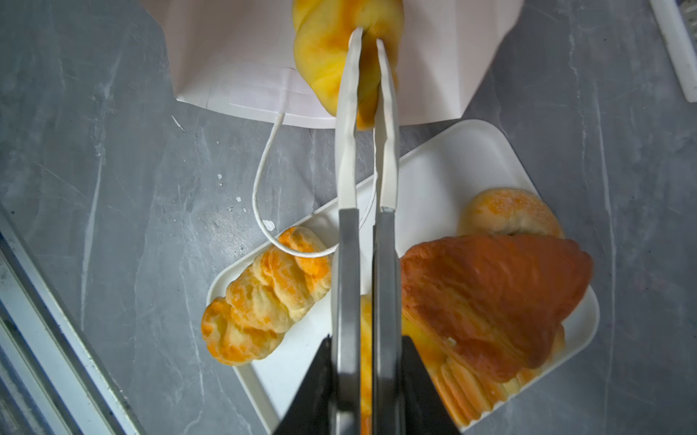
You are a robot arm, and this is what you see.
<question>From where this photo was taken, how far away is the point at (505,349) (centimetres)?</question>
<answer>15.8</answer>
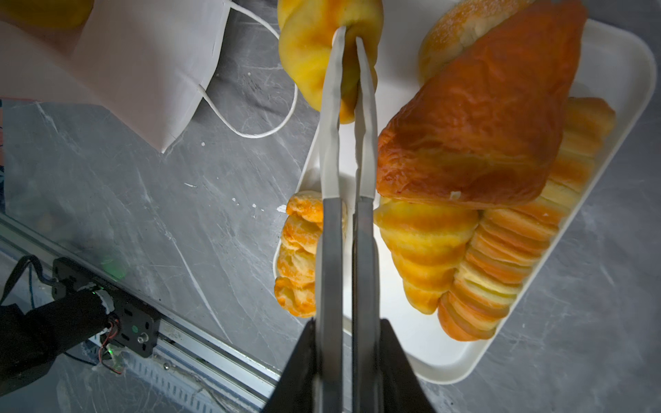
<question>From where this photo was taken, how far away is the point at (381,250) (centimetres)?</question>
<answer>23.5</answer>
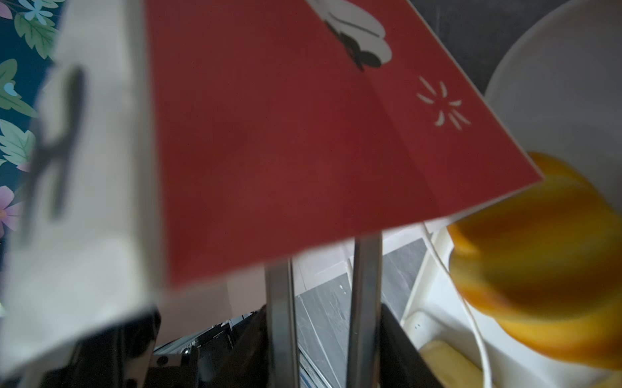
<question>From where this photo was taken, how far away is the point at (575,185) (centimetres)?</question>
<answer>8.5</answer>
